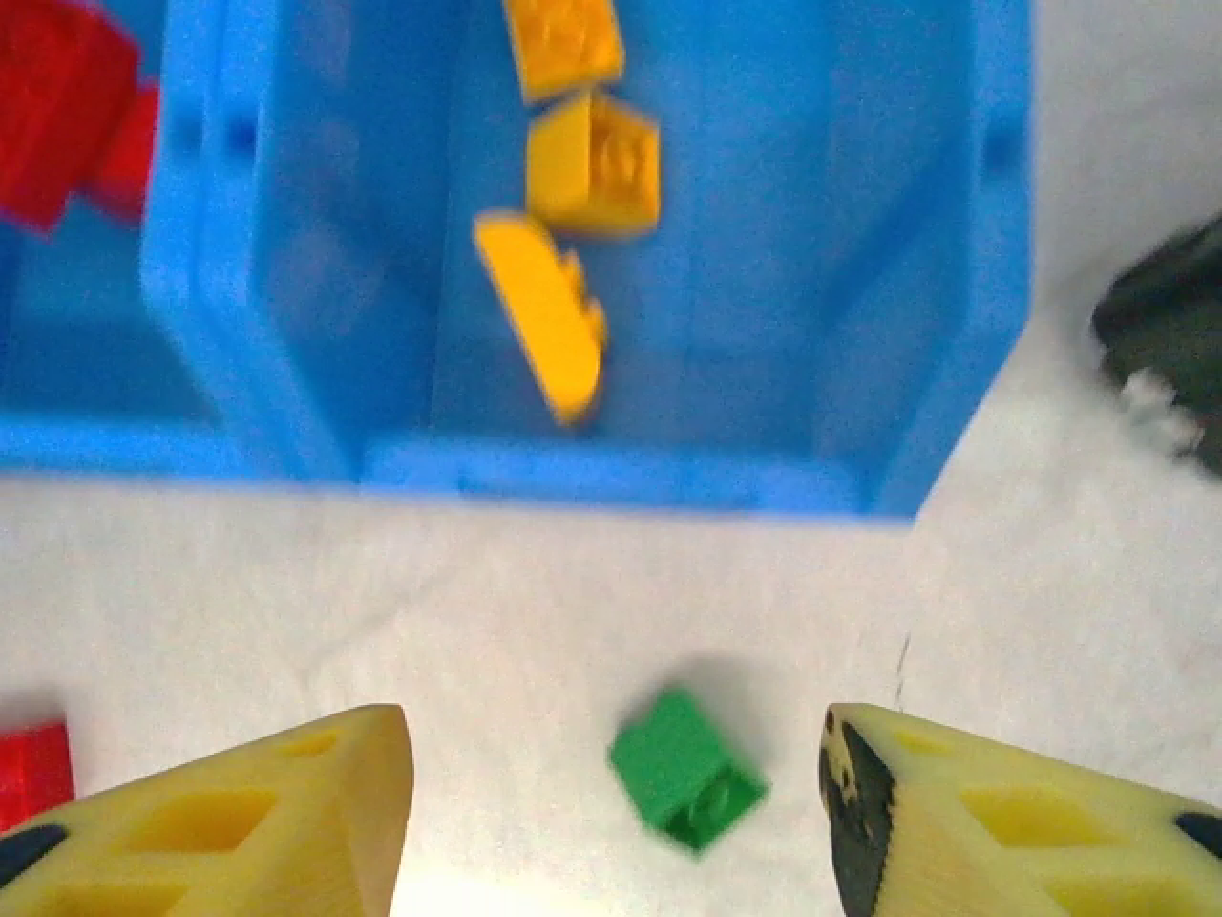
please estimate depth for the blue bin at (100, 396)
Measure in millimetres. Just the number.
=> 257
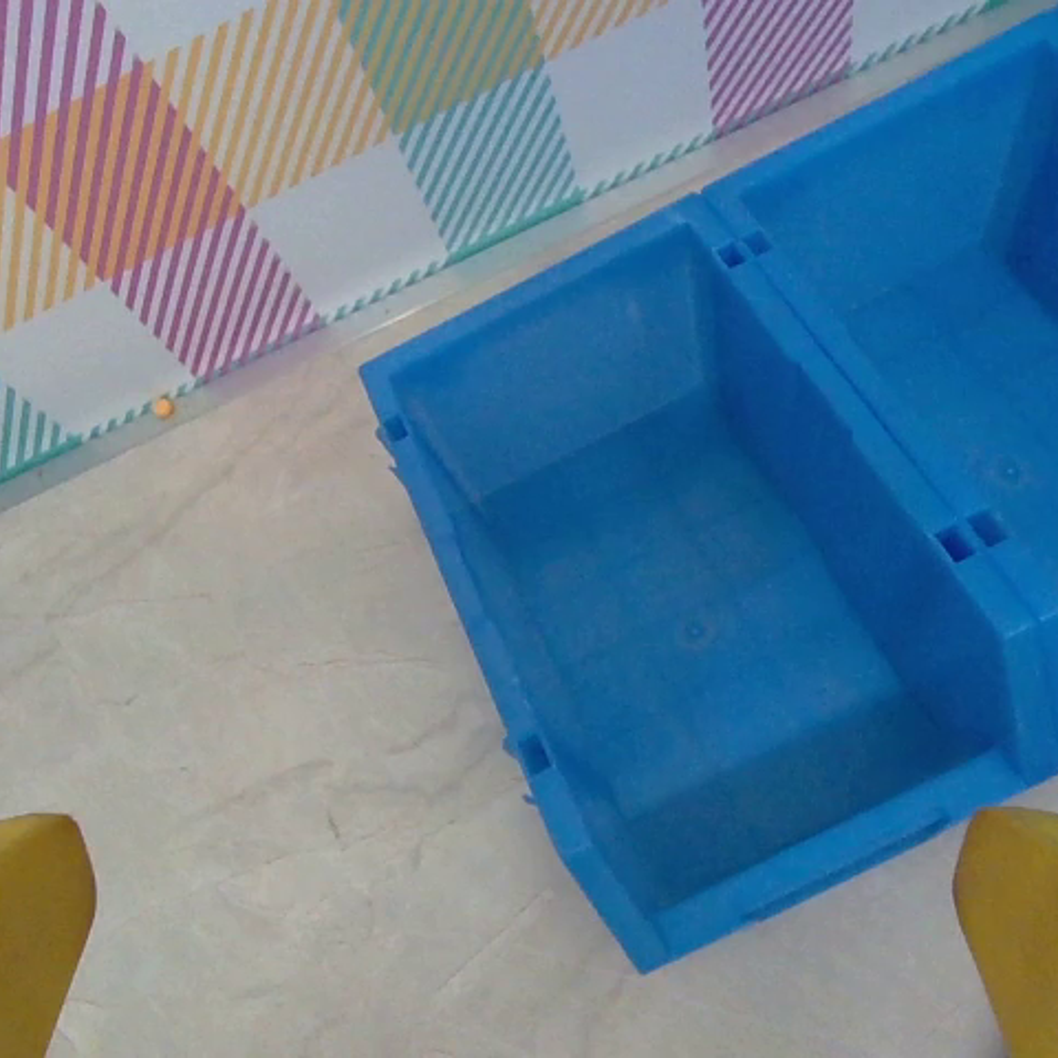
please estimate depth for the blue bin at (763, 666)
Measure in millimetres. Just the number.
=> 364
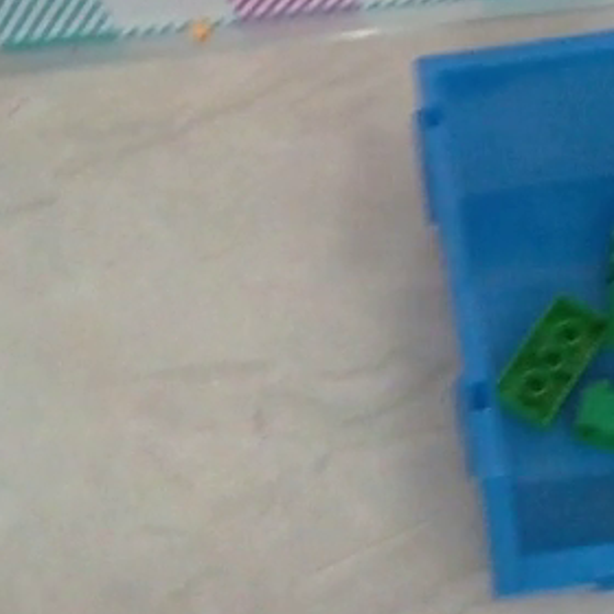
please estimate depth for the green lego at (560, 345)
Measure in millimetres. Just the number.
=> 433
